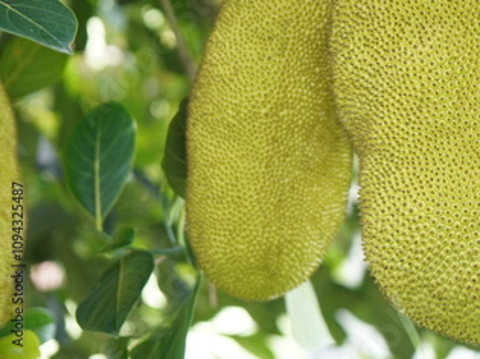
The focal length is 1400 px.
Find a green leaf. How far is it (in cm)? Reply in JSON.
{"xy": [99, 158], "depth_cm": 140.7}
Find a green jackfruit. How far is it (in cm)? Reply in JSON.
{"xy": [270, 107], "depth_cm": 127.4}
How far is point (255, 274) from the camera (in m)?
1.292
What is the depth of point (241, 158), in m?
1.283
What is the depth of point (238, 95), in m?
1.282
